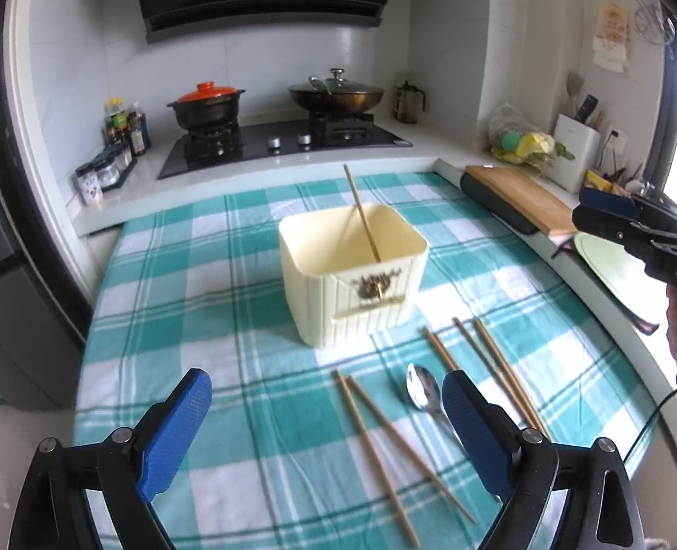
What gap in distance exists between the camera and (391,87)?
3.832 feet

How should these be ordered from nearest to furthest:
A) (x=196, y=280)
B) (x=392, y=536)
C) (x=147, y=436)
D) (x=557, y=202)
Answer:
(x=147, y=436) → (x=392, y=536) → (x=196, y=280) → (x=557, y=202)

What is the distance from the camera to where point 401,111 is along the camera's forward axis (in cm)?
115.1

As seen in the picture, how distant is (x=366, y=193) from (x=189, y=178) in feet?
1.448

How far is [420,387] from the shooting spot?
0.322 meters

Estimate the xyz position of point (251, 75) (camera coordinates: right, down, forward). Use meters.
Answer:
(-0.332, -0.795, 0.956)

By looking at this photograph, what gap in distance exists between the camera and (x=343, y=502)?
0.235 meters

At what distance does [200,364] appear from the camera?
0.348 meters

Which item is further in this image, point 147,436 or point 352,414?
point 352,414

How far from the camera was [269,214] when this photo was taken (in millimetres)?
625

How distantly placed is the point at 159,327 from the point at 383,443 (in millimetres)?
350

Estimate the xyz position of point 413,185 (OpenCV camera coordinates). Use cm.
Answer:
(20.1, -24.0, 76.3)

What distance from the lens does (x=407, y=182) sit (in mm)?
771

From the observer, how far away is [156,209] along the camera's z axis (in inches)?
24.44

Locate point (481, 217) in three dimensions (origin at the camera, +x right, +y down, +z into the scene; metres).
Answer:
(0.347, -0.143, 0.664)

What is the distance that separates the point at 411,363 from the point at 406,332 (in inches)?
1.96

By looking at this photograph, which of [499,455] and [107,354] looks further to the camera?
[107,354]

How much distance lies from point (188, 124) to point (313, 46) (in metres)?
0.626

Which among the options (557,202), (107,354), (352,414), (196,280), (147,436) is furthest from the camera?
(557,202)

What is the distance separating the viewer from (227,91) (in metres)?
0.731

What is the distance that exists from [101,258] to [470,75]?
1305 mm

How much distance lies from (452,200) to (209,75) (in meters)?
0.989
